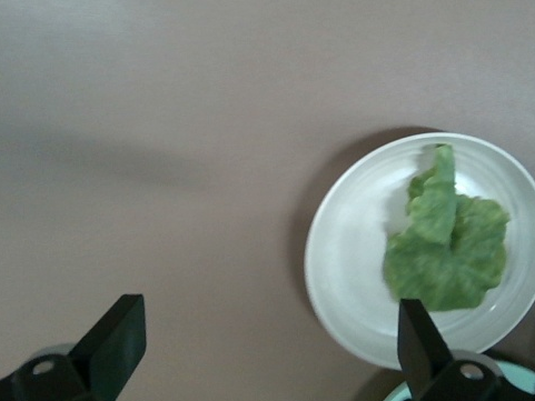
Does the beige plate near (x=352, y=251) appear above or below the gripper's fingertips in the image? above
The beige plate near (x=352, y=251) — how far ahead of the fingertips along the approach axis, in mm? approx. 185 millimetres
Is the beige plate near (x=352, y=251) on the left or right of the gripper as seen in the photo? right
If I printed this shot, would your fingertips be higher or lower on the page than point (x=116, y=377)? higher
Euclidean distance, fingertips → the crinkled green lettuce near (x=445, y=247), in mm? approx. 222 millimetres
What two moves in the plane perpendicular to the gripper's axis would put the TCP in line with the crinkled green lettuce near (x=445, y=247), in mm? right: 127 millimetres / down: 27 millimetres
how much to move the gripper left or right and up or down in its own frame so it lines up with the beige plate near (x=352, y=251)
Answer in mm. right: 53 millimetres / down: 32 millimetres
